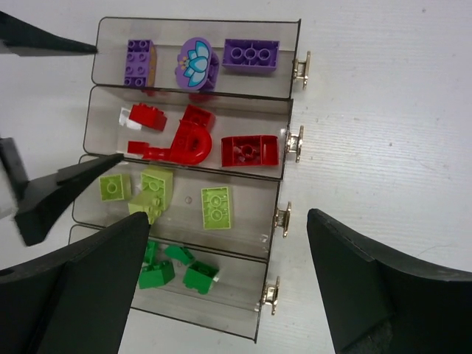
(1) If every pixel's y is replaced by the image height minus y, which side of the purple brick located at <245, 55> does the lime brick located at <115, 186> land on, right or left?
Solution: left
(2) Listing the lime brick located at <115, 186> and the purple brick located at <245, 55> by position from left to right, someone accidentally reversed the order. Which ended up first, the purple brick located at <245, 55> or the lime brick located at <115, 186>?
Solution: the purple brick
